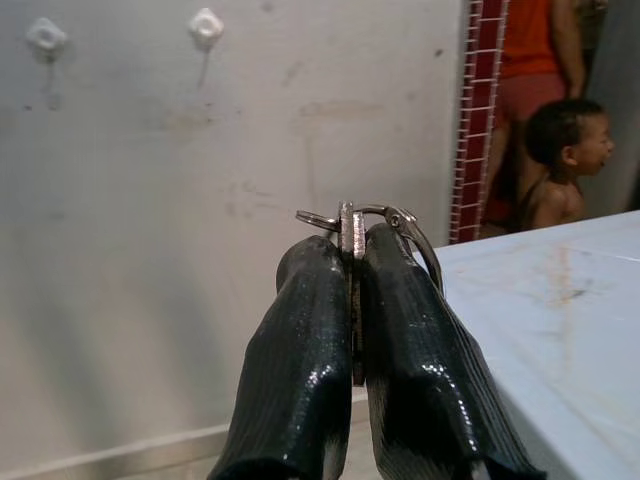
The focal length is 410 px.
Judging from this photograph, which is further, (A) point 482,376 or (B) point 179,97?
(B) point 179,97

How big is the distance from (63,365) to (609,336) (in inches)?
36.89

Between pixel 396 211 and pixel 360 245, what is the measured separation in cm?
3.2

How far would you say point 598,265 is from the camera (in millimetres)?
372

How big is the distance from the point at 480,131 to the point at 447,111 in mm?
76

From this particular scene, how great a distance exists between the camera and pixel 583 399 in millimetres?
240

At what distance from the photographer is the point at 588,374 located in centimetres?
25.7

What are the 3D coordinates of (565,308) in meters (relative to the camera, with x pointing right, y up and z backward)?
(0.192, -0.058, -0.317)

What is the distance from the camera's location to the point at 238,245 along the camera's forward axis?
817 millimetres

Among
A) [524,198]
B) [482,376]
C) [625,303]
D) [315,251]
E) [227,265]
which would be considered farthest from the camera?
[524,198]

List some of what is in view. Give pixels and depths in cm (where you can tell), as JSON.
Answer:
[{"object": "pale desk", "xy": [560, 331], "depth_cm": 29.4}, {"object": "wall", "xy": [150, 250]}]

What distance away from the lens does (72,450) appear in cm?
91.4

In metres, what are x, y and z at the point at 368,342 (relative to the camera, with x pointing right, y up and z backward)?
(0.009, -0.019, -0.073)

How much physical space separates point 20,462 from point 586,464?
3.679 feet

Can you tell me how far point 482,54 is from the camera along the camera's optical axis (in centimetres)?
74.7

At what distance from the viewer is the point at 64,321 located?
811mm

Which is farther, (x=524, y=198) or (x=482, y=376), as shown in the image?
(x=524, y=198)

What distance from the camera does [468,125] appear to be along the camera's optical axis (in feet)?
2.61
